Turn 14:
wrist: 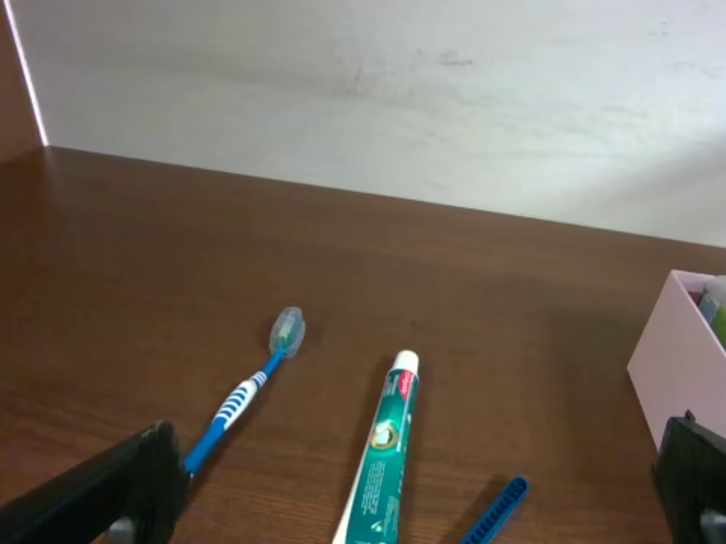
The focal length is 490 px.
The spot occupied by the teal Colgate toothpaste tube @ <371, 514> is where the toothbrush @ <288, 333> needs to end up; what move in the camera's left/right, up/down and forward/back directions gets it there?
7.0 centimetres right, 7.8 centimetres down, 10.3 centimetres back.
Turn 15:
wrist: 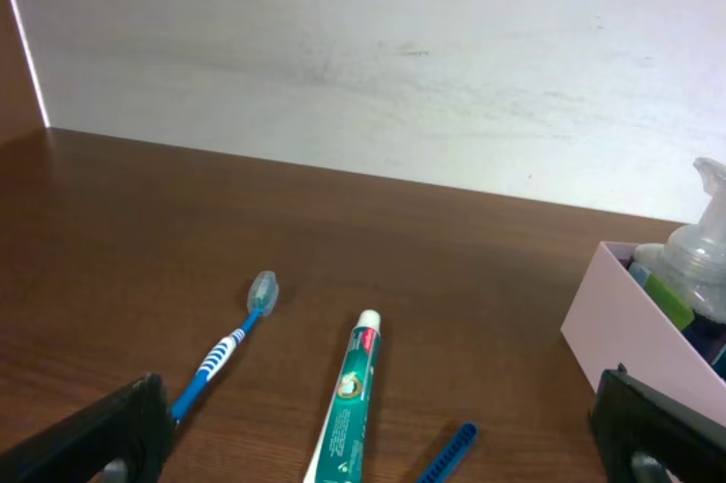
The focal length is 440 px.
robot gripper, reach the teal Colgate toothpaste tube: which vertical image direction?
Down.
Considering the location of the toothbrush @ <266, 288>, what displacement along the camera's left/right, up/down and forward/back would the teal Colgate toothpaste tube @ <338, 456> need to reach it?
6.9 centimetres left, 8.3 centimetres up, 10.8 centimetres forward.
